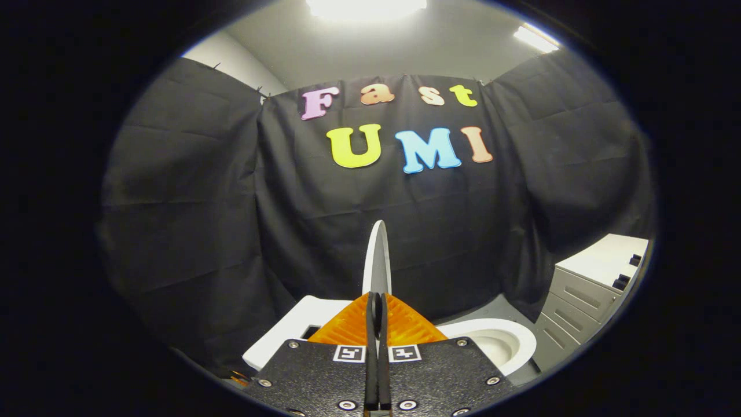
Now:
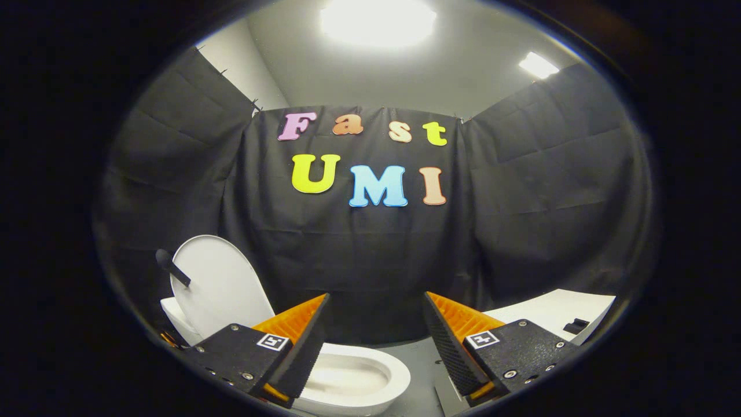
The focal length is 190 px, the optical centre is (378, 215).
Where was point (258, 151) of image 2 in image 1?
[282, 135]
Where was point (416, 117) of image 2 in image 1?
[440, 82]
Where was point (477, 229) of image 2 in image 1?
[526, 184]
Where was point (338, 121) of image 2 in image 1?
[364, 92]
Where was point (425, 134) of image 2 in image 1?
[455, 97]
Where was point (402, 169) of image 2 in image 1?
[446, 130]
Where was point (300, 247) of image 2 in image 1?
[363, 228]
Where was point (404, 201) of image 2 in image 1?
[457, 161]
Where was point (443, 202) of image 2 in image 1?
[491, 159]
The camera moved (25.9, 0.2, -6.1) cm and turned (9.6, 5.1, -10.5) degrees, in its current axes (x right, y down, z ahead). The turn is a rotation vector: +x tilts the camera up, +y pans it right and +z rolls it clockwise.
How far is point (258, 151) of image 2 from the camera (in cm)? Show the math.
Same point in image 1: (282, 135)
Lens distortion: too large to triangulate
Estimated depth ≈ 106.7 cm
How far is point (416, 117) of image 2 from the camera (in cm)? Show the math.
Same point in image 1: (440, 82)
Lens distortion: too large to triangulate
Estimated depth ≈ 133.5 cm
